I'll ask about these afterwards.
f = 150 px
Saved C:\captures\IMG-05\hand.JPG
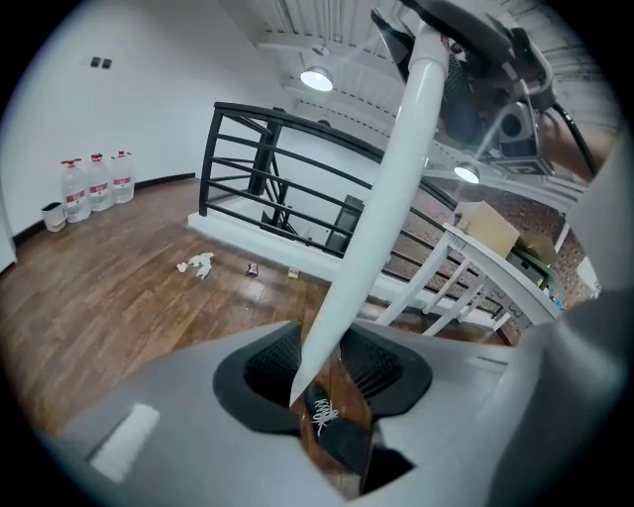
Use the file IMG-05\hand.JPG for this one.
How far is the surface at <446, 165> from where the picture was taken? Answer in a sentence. In camera coordinates, the surface at <446, 165> has a depth of 3490 mm.
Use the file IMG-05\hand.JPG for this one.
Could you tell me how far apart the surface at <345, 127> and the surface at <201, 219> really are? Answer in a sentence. Taking depth into account, the surface at <345, 127> and the surface at <201, 219> are 5982 mm apart.
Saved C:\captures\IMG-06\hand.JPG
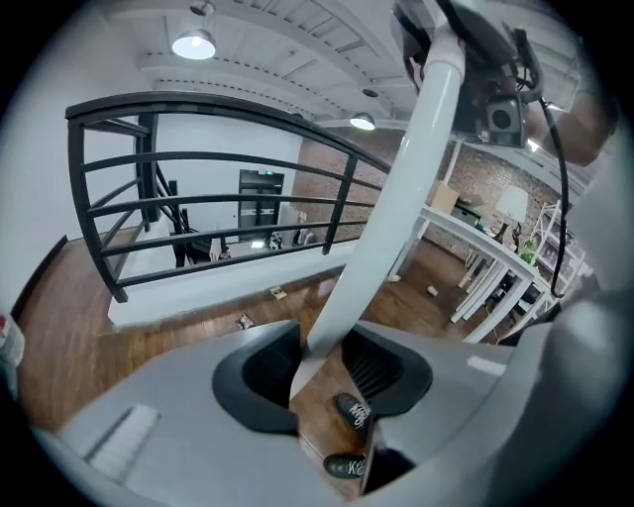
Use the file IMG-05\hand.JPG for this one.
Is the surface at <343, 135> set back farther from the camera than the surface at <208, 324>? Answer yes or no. Yes
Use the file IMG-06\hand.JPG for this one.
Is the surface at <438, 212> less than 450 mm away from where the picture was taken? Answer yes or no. No
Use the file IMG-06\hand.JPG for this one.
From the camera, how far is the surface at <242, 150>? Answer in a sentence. The surface at <242, 150> lies at roughly 4377 mm from the camera.
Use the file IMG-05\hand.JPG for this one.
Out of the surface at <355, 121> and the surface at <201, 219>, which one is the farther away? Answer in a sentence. Of the surface at <355, 121> and the surface at <201, 219>, the one farther from the camera is the surface at <355, 121>.
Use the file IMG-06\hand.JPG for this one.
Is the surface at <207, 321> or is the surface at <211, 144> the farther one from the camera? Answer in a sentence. Comparing the surface at <207, 321> with the surface at <211, 144>, the object at greater depth is the surface at <211, 144>.
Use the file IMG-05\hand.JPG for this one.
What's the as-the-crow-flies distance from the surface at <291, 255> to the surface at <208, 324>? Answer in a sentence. The surface at <291, 255> and the surface at <208, 324> sit about 714 mm from each other.
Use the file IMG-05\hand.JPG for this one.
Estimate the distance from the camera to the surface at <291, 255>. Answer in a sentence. The z-distance from the camera to the surface at <291, 255> is 1135 mm.
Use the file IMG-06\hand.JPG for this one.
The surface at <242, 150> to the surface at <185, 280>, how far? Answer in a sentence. The real-world distance between the surface at <242, 150> and the surface at <185, 280> is approximately 5499 mm.
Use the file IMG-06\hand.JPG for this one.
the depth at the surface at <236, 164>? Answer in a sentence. The camera sees the surface at <236, 164> at a depth of 4598 mm.
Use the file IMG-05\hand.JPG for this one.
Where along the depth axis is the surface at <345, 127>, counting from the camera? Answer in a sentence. From where the picture was taken, the surface at <345, 127> is about 4685 mm away.
